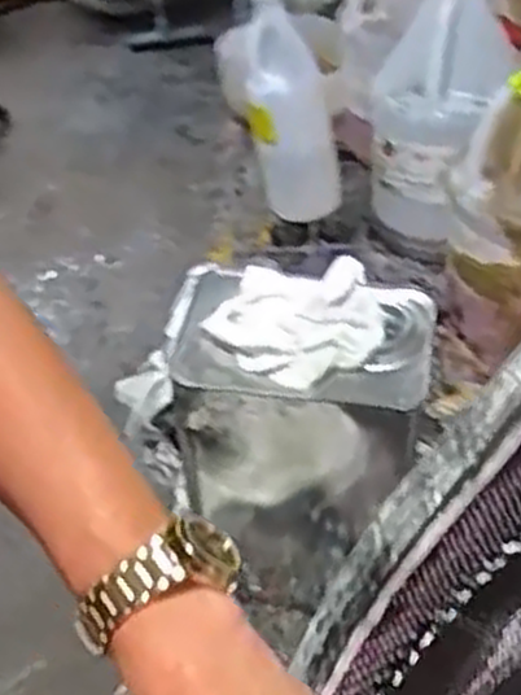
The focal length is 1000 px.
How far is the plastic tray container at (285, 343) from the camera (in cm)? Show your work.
Opposite edges: (172, 311), (434, 340)
Physical size ≈ 16.4 cm
Apparent size = √((434 - 172)² + (340 - 311)²) = 264 px
Distance = focal length × physical size / apparent size = 1000 × 16.4 / 264 = 62.1 cm
